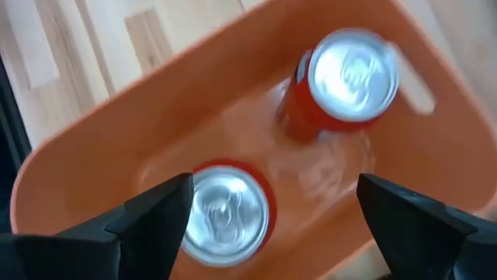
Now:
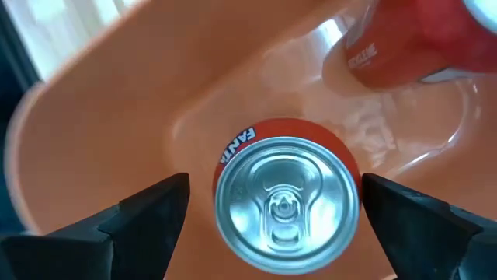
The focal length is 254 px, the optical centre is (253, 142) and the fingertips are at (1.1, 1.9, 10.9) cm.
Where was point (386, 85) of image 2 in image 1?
[305, 139]
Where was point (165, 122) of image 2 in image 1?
[136, 165]
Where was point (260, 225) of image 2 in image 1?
[207, 232]
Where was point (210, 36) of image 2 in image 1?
[178, 101]
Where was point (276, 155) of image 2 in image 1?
[217, 181]
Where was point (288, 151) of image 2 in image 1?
[226, 178]
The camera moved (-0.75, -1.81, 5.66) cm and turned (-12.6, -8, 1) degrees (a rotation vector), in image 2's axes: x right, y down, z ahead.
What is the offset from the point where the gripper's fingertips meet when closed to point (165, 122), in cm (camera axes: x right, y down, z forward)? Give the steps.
Same point in image 1: (136, 165)
Lens distortion: small
Without the rotation = (136, 165) rotated by (12.6, 8, -1) degrees = (176, 111)
Parallax in x = 176 - 165 = 11 px
Pixels from centre = 176 - 253 = -77 px
Depth = (focal length * move right - pixels from centre * move ahead) / parallax = (254 * (-0.75) - (-77) * 5.66) / 11 = (-190.5 - (-435.82)) / 11 = 245.32 / 11 = 22.3 cm
Right of the camera = (x - centre x) * depth / focal length = (165 - 253) * 22.3 / 254 = -7.7 cm
Down from the camera = (y - centre y) * depth / focal length = (122 - 142) * 22.3 / 254 = -1.8 cm
Offset = (right, down, depth) - fingertips = (-7.7, -1.8, 22.3) - (1.1, 1.9, 10.9) = (-8.8, -3.7, 11.4) cm
Between the fingers? no
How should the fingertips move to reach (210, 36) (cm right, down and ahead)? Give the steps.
Same point in image 1: (178, 101)
Lens distortion: small
Without the rotation = (178, 101) rotated by (12.6, 8, -1) degrees = (211, 44)
Parallax in y = 44 - 36 = 8 px, too small to triangulate
Depth by eye: about 15.2 cm
Right of the camera = (x - centre x) * depth / focal length = (210 - 253) * 15.2 / 254 = -2.6 cm
Down from the camera = (y - centre y) * depth / focal length = (36 - 142) * 15.2 / 254 = -6.3 cm
Offset = (right, down, depth) - fingertips = (-2.6, -6.3, 15.2) - (1.1, 1.9, 10.9) = (-3.7, -8.2, 4.3) cm
Between the fingers? no
